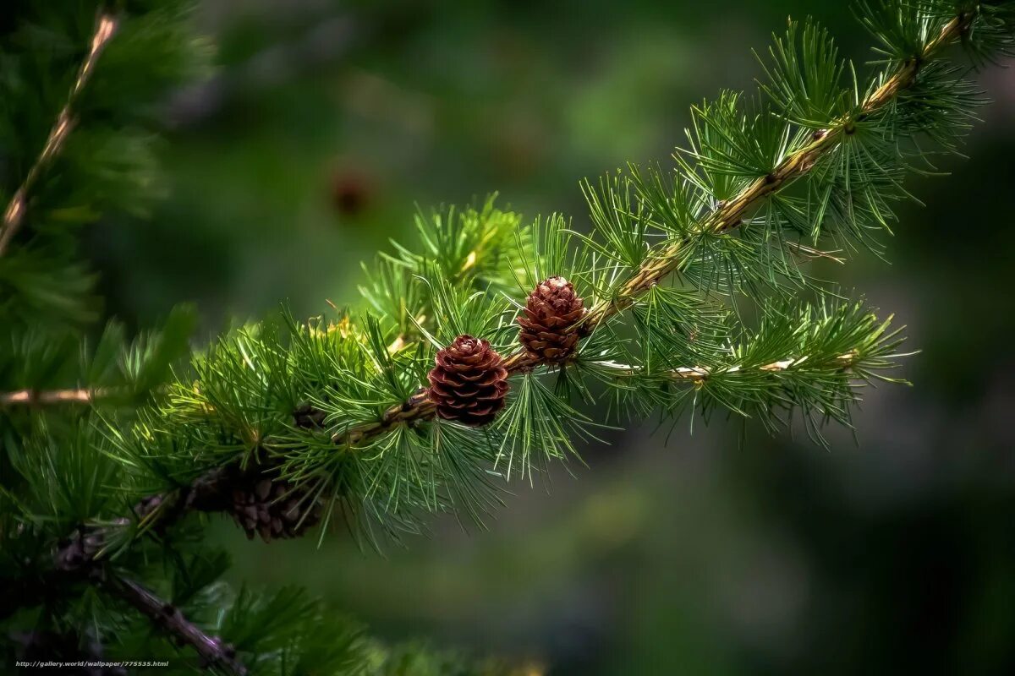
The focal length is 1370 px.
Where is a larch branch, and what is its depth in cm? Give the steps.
Position in the image: (707, 225)
Opposite edges: (337, 443), (971, 17)
Size in pixels = √((971 − 337)² + (443 − 17)²) = 764 px
Actual size ≈ 24.6 cm
Distance = focal length × actual size ÷ size in pixels = 1370 × 24.6 ÷ 764 = 44.1 cm
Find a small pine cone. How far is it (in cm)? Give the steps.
Position in the image: (273, 509)
Opposite edges: (233, 499), (320, 519)
Size in pixels = √((320 − 233)² + (519 − 499)²) = 89 px
Actual size ≈ 3.0 cm
Distance = focal length × actual size ÷ size in pixels = 1370 × 3.0 ÷ 89 = 46.2 cm
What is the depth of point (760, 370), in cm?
45.5
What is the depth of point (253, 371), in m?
0.46
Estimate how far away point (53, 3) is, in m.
0.59
